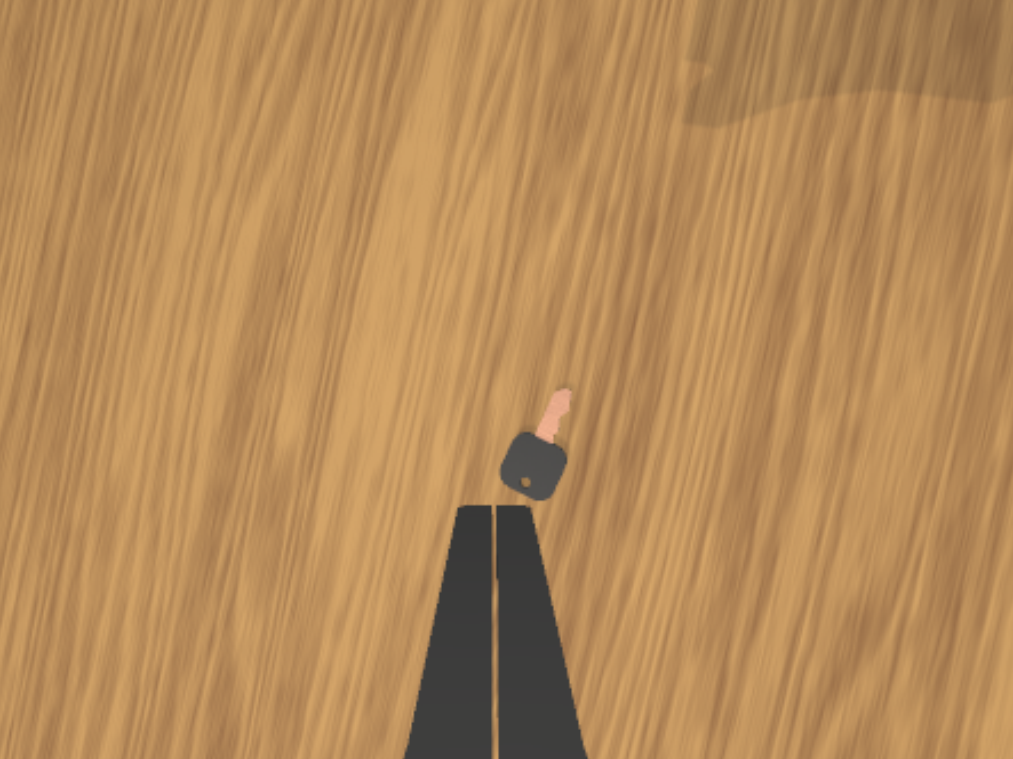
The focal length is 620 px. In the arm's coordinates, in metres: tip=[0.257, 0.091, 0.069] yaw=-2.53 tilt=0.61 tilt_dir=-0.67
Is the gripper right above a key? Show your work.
Key: pixel (538, 453)
Spot straight below the gripper: (555, 435)
Error right in the image ≈ -0.005 m
Error up in the image ≈ -0.006 m
Image right, in the arm's axes = (cos(yaw), sin(yaw)) = (cos(-2.53), sin(-2.53)) = (-0.819, -0.574)
Image up, in the arm's axes = (-sin(yaw), cos(yaw)) = (0.574, -0.819)
Move = error right × image right + error up × image up = -0.005 × (-0.819, -0.574) + (-0.006) × (0.574, -0.819) = (0.001, 0.008) m
Goal = tip + move = (0.257, 0.091) + (0.001, 0.008) = (0.258, 0.099) m
Length of the move = √(0.001² + 0.008²) = 0.008 m
Lined up (within 0.02 m)? 0.008 < 0.02, so yes
